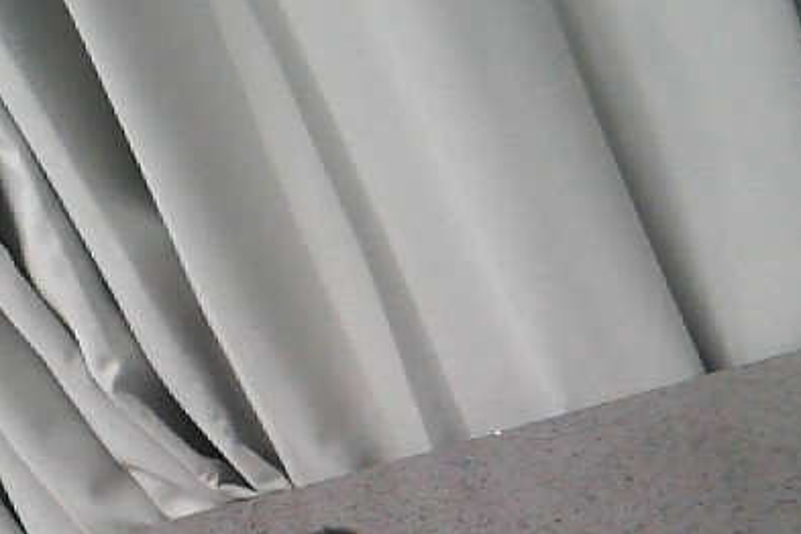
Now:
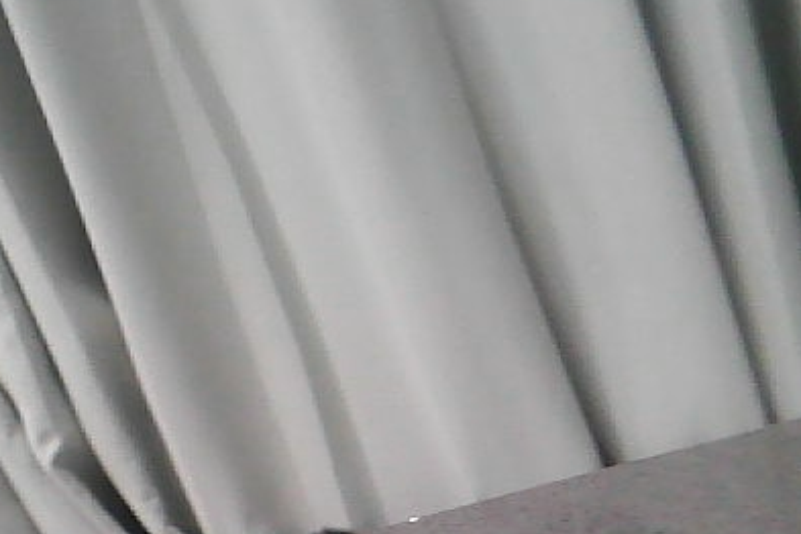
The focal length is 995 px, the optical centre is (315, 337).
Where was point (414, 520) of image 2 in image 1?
[498, 434]
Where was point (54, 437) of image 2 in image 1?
[112, 360]
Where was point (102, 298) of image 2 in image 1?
[151, 213]
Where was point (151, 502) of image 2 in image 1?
[218, 422]
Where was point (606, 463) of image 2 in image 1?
[709, 368]
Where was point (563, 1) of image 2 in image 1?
out of view
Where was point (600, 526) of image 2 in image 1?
[706, 441]
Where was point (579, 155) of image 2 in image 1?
[686, 24]
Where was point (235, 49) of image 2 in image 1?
out of view
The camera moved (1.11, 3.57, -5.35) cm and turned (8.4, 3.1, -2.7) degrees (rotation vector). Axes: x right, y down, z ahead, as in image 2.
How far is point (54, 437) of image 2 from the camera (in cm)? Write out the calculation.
In image 1: (112, 360)
Lens distortion: small
Corrected for the turn = (112, 360) rotated by (-8.4, -3.1, 2.7) degrees = (48, 498)
Shift in y = 498 − 437 = 61 px
Pixels from centre = 498 − 337 = 161 px
Depth = (focal length × move down − pixels from centre × move ahead) ÷ shift = (995 × 3.57 − 161 × (-5.35)) ÷ 61 = (3552.15 − (-861.35)) ÷ 61 = 4413.5 ÷ 61 = 72.4 cm
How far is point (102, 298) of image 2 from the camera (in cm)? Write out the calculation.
In image 1: (151, 213)
Lens distortion: small
Corrected for the turn = (151, 213) rotated by (-8.4, -3.1, 2.7) degrees = (99, 350)
Shift in y = 350 − 298 = 52 px
Pixels from centre = 350 − 337 = 13 px
Depth = (focal length × move down − pixels from centre × move ahead) ÷ shift = (995 × 3.57 − 13 × (-5.35)) ÷ 52 = (3552.15 − (-69.55)) ÷ 52 = 3621.7 ÷ 52 = 69.6 cm
